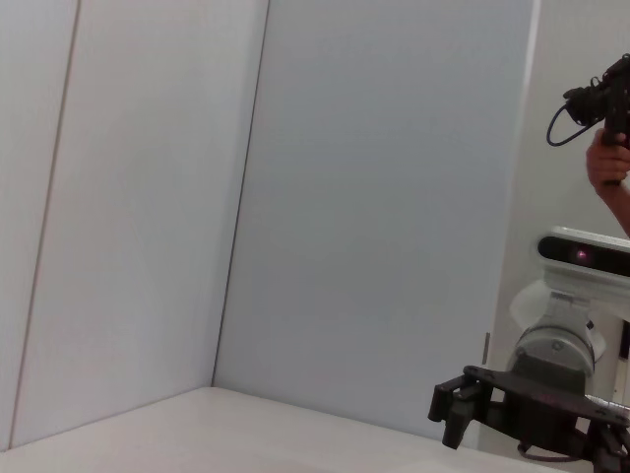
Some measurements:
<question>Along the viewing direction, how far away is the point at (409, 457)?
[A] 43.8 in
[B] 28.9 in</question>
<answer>B</answer>
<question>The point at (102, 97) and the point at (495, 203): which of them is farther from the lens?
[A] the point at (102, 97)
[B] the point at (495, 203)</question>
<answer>B</answer>
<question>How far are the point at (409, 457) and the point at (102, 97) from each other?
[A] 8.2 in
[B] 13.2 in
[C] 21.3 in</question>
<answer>C</answer>
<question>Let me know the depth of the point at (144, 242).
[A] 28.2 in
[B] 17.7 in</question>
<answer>A</answer>
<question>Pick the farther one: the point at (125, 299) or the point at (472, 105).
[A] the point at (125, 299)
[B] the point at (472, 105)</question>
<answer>B</answer>
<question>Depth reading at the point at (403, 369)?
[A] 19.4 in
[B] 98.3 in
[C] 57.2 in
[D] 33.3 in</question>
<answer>D</answer>
